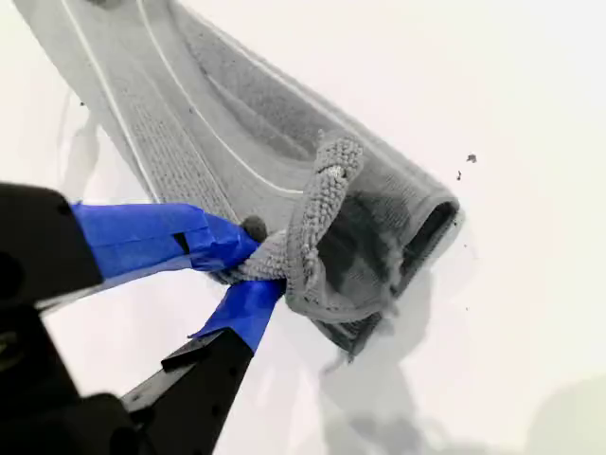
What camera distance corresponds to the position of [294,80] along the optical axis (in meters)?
0.24

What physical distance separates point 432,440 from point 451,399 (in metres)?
0.02

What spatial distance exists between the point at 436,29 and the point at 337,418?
0.617 ft

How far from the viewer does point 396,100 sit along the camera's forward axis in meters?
0.21

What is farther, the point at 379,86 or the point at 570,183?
the point at 379,86

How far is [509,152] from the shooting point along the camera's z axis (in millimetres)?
175

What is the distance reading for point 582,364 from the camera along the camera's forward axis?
0.15m

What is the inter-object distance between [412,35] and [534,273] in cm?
12.2

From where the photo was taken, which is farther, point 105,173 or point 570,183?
point 105,173

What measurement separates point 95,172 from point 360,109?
0.804ft

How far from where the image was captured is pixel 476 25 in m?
0.19

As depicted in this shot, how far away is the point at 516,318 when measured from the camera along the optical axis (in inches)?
6.61

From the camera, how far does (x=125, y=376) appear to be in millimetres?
292

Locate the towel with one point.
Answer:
(218, 124)

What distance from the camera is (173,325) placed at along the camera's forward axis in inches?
10.63

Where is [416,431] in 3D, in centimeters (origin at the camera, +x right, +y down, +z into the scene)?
(4.7, 8.8, 18.5)

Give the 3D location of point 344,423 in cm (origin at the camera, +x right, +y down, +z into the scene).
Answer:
(1.8, 9.3, 20.4)
